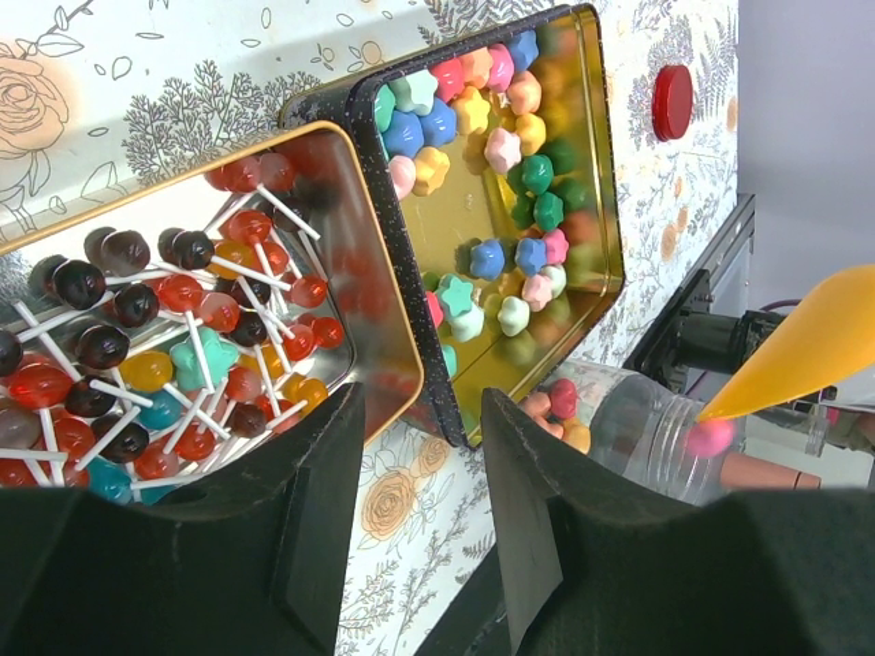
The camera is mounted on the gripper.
**tcp to the jar @ (x=626, y=413) along the approach axis, how far
Use centimeters. Spell it out.**
Six centimetres

**Looking at the image, how far left or right of the fingertips is the jar @ (x=626, y=413), in centimeters? Spell it out.**
Right ten centimetres

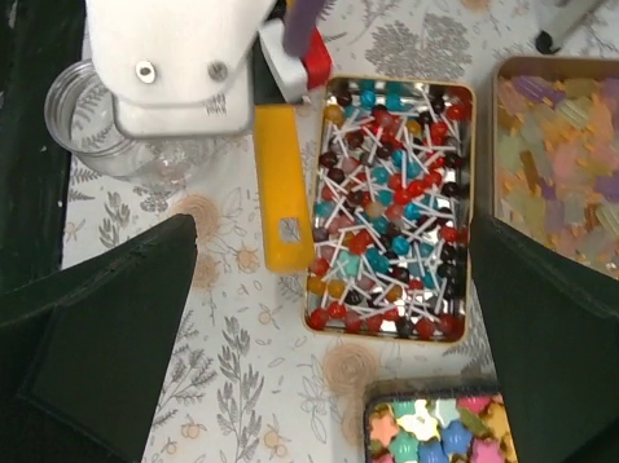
**tcp to the lollipops @ (x=391, y=208) along the approach axis, how far
Use centimeters. Spell it out.**
Fifteen centimetres

**Looking at the image, how far left or right of the fingertips is the lollipops @ (x=391, y=208), in centimeters? Spell it out.**
Right four centimetres

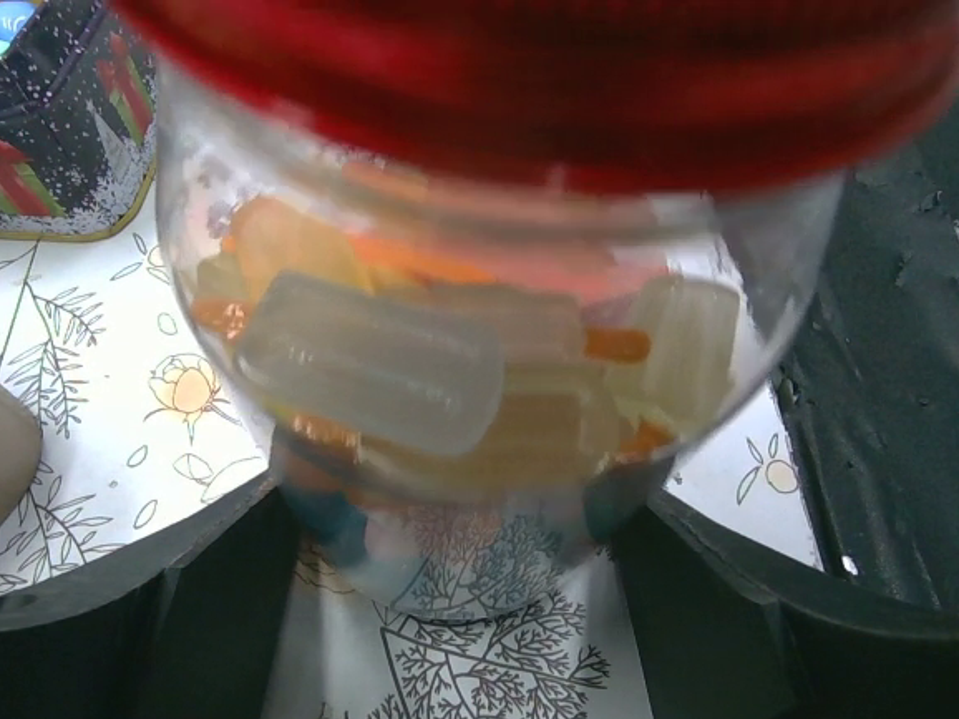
**tcp to the decorated tin @ (x=43, y=118) along the approach axis, how far
Use centimeters. Spell it out.**
Seven centimetres

**Looking at the image, how far left or right of the fingertips is the decorated tin @ (x=43, y=118), in centimeters? Spell it out.**
Left ten centimetres

